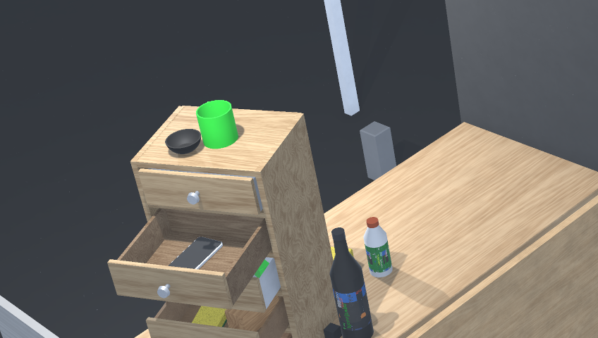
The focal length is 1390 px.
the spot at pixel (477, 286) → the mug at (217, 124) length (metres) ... 0.67
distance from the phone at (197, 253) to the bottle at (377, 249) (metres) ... 0.55
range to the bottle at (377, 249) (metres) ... 3.45
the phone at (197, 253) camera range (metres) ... 3.10
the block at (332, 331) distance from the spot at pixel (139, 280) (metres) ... 0.55
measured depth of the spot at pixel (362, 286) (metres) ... 3.22
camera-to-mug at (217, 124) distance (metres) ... 3.03
